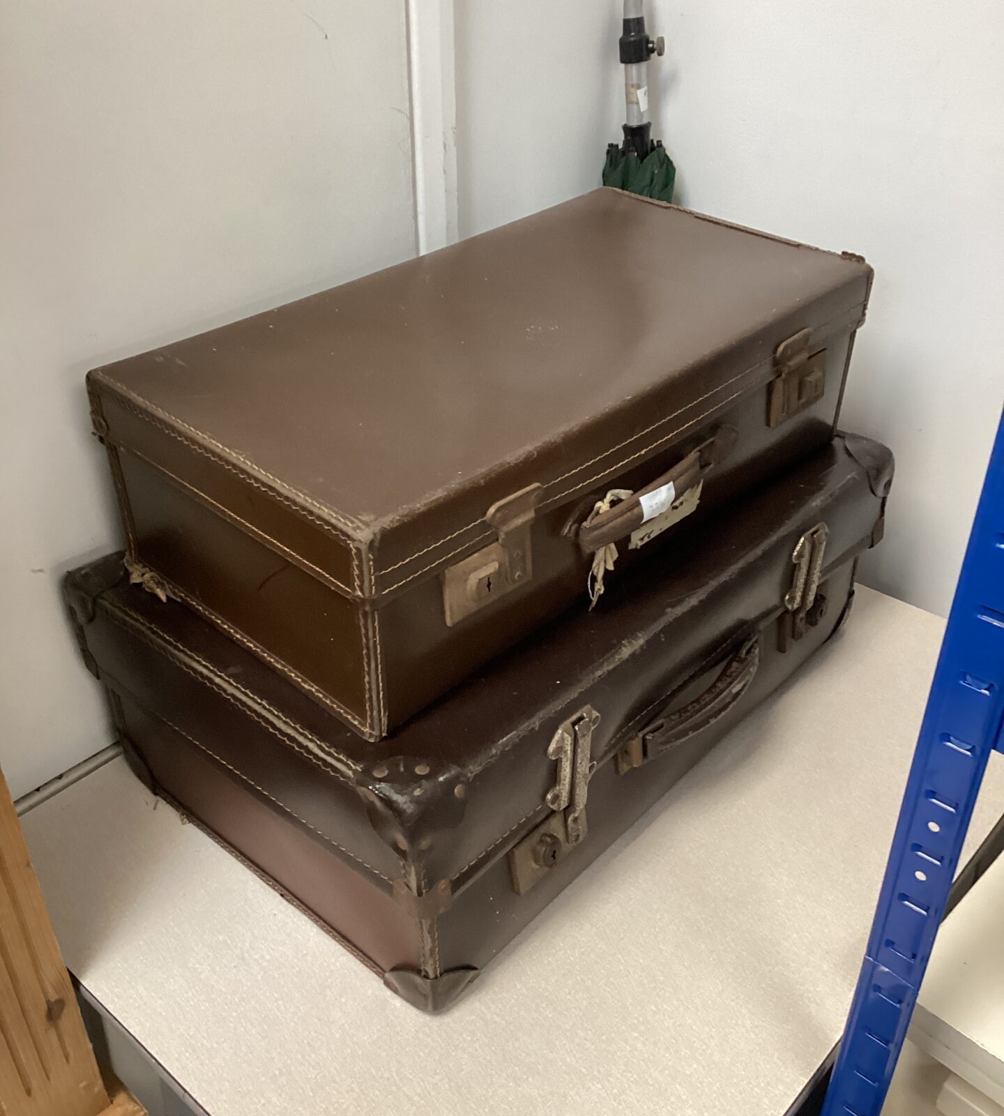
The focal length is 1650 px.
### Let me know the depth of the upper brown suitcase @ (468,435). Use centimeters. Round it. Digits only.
112

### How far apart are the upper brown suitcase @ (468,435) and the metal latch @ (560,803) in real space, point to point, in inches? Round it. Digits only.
11

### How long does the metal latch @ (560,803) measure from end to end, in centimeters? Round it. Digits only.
14

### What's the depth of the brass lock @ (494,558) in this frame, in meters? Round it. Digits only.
1.12

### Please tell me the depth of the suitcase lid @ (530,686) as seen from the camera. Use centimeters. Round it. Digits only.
116

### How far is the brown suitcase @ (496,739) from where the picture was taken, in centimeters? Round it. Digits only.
112

